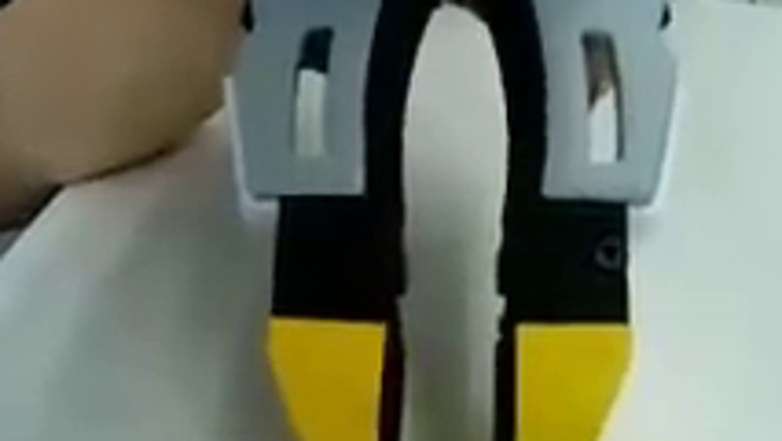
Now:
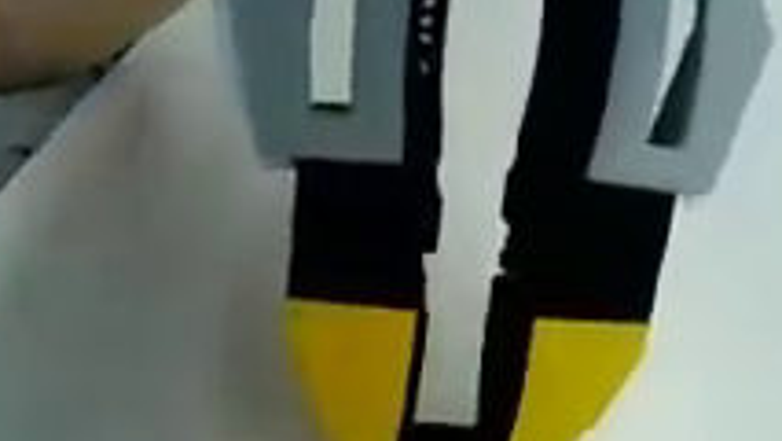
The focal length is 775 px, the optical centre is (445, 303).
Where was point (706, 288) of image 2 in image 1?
[706, 304]
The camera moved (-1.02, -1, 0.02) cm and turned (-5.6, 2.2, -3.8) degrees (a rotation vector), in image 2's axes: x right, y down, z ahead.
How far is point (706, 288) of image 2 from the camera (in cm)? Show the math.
In image 1: (706, 304)
Lens distortion: too large to triangulate
Depth ≈ 21.7 cm
